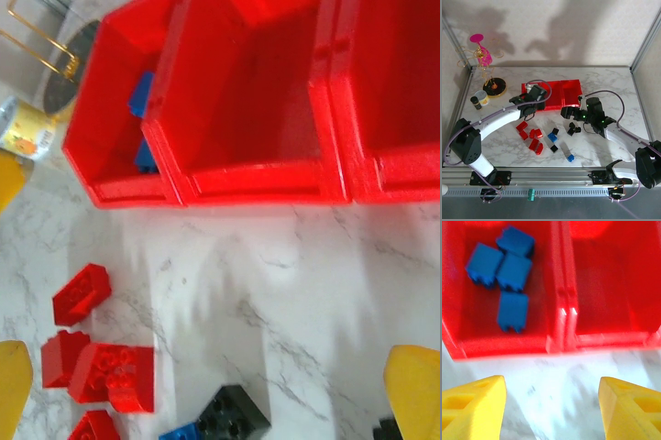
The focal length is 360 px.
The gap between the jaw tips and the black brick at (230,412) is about 14 centimetres.
